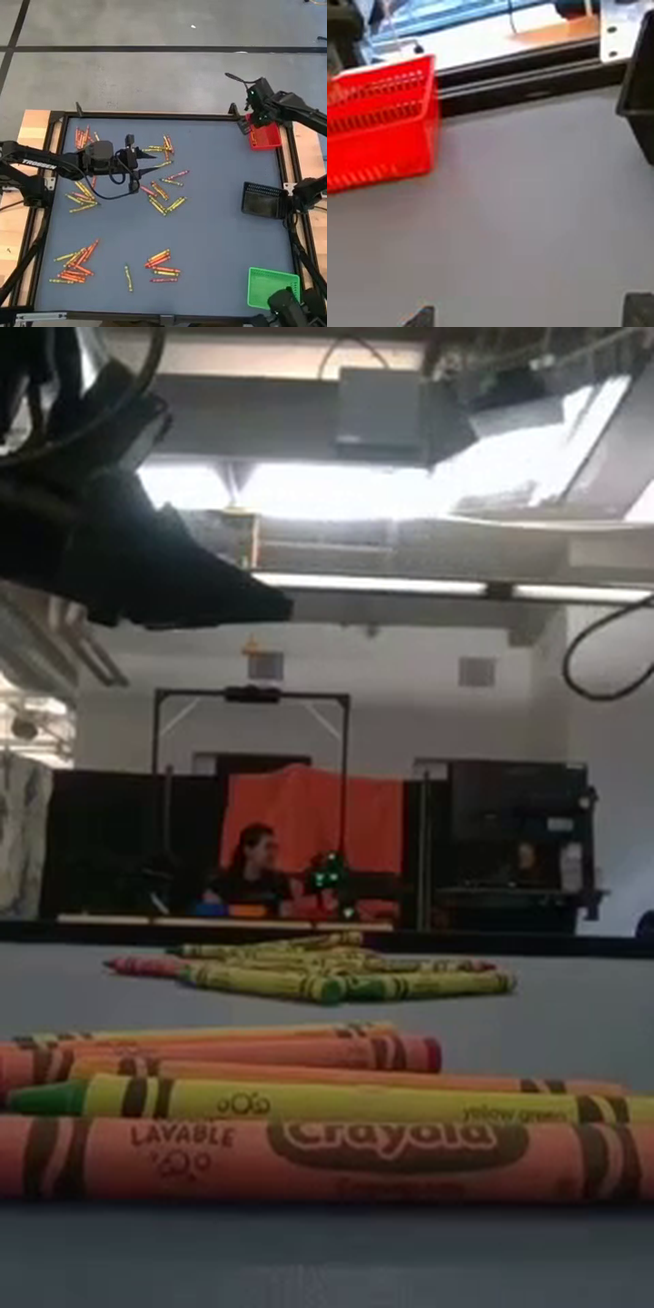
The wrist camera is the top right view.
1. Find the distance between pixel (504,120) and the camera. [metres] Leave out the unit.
0.579
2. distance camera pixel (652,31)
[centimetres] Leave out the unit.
54.3
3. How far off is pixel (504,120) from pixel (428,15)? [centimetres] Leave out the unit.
267.3
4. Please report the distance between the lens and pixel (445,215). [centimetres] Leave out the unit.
47.7
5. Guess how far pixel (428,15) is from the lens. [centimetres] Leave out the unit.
315.4
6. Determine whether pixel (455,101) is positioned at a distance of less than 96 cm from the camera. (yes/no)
Yes.
